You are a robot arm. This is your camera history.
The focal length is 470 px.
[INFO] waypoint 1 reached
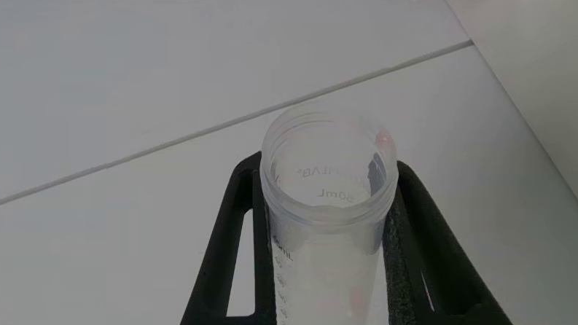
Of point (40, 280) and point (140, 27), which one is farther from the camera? Point (140, 27).
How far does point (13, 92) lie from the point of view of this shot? About 444 millimeters.
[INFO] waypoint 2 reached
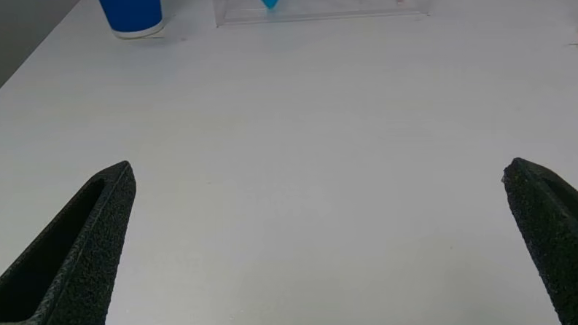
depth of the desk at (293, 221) About 294 millimeters.
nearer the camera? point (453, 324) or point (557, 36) Point (453, 324).
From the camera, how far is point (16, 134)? About 390 millimeters.
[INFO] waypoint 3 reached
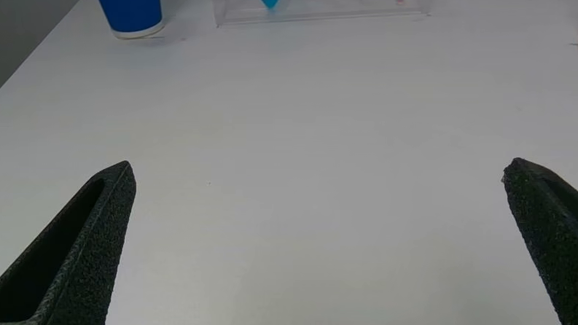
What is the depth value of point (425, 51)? About 457 millimeters.
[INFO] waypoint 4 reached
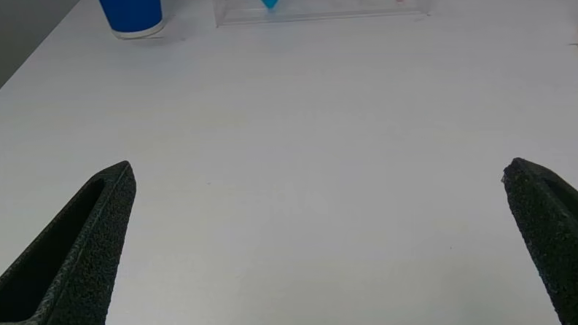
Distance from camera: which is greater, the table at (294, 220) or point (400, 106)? Point (400, 106).
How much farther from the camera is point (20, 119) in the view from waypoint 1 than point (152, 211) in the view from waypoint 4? 119 millimeters.
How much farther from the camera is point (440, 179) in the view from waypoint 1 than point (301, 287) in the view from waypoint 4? 98 millimeters.
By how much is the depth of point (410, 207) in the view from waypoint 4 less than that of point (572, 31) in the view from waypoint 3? 178 millimeters.
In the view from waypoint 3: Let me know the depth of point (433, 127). About 362 millimeters.
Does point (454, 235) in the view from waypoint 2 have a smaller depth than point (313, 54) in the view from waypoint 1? Yes.
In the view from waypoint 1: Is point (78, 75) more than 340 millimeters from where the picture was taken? Yes.
